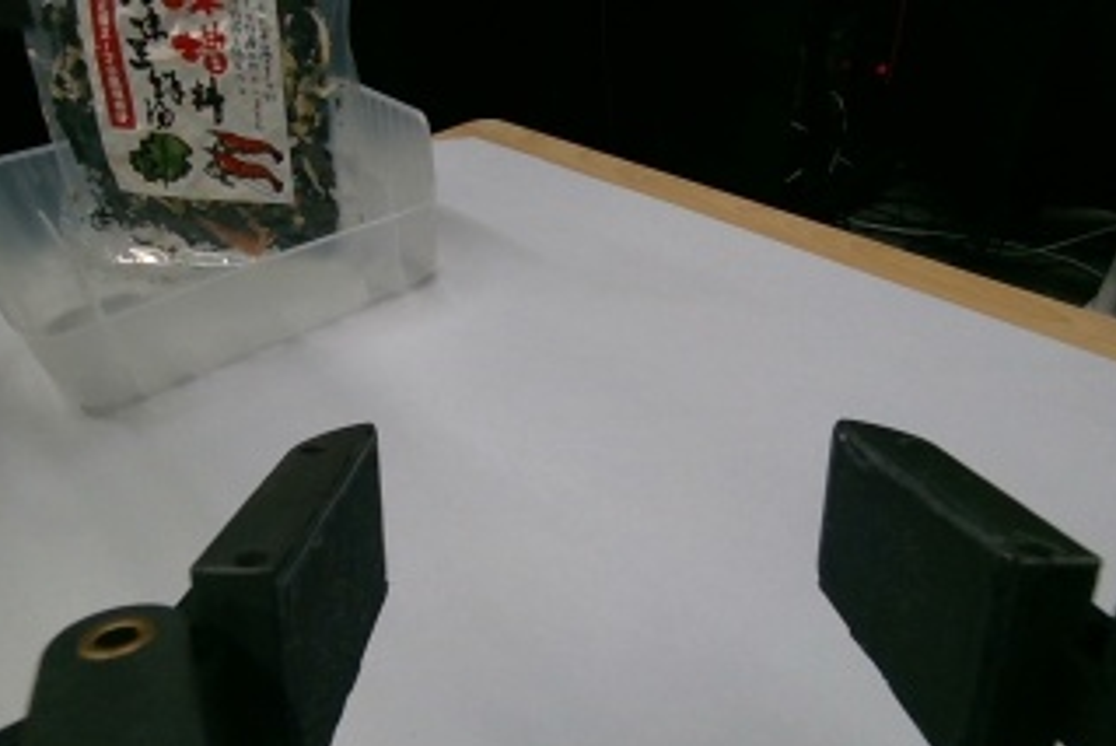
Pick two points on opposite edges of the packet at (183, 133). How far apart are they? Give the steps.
Actual size ~ 14.2 cm
Edges: (50, 133), (330, 133)
Size in pixels = 330 - 50 = 280 px
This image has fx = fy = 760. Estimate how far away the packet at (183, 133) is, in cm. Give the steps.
Depth = focal length * actual size / size in pixels = 760 * 14.2 / 280 = 38.5 cm
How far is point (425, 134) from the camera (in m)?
0.42
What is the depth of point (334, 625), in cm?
7.8
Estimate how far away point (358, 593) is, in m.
0.08
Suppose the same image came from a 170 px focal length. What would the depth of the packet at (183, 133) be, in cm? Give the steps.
Depth = focal length * actual size / size in pixels = 170 * 14.2 / 280 = 8.6 cm
